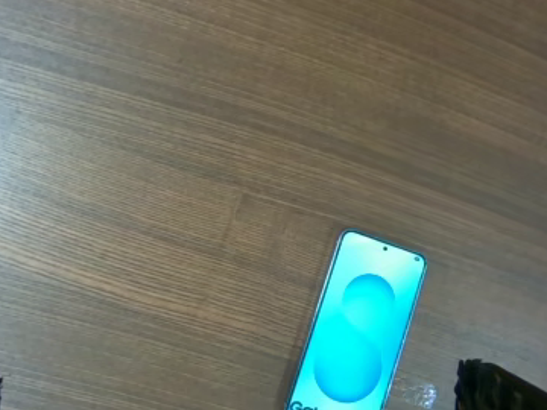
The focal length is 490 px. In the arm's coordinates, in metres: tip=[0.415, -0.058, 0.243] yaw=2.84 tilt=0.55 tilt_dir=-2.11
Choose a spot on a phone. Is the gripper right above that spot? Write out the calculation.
Phone: pixel (376, 275)
Where the gripper would land: (182, 284)
Offset right in the image ≈ 0.141 m
Offset up in the image ≈ 0.007 m
Image right, in the arm's axes = (cos(yaw), sin(yaw)) = (cos(2.84), sin(2.84)) = (-0.955, 0.297)
Image up, in the arm's axes = (-sin(yaw), cos(yaw)) = (-0.297, -0.955)
Move = offset right · image right + offset up · image up = 0.141 · (-0.955, 0.297) + 0.007 · (-0.297, -0.955) = (-0.137, 0.035) m
Goal = tip + move = (0.415, -0.058) + (-0.137, 0.035) = (0.278, -0.023) m
Length of the move = √((-0.137)² + 0.035²) = 0.141 m
Lined up (within 0.02 m)? 0.141 ≥ 0.02, so no
